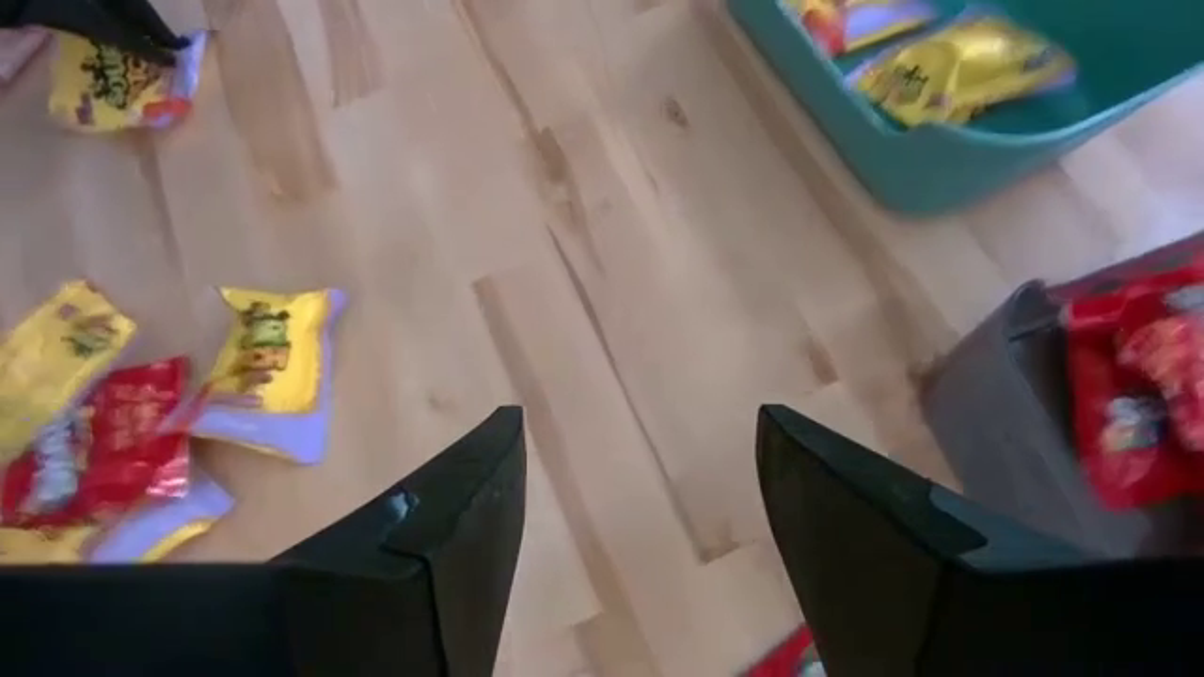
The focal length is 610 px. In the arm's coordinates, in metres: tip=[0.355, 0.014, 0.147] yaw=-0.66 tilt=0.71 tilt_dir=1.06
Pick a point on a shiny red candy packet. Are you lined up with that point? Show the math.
Shiny red candy packet: pixel (132, 457)
Where the gripper would land if lowered straight down: (671, 502)
Offset right in the picture: about -0.217 m
Offset up in the picture: about 0.015 m
Picture right, in the arm's axes = (cos(yaw), sin(yaw)) = (cos(-0.66), sin(-0.66)) = (0.790, -0.613)
Picture up, in the arm's axes = (-sin(yaw), cos(yaw)) = (0.613, 0.790)
Move = offset right * picture right + offset up * picture up = -0.217 * (0.790, -0.613) + 0.015 * (0.613, 0.790) = (-0.162, 0.145) m
Target = tip + move = (0.355, 0.014) + (-0.162, 0.145) = (0.193, 0.159) m
Length of the move = sqrt((-0.162)^2 + 0.145^2) = 0.217 m
Lined up (within 0.02 m)? 0.217 >= 0.02, so no
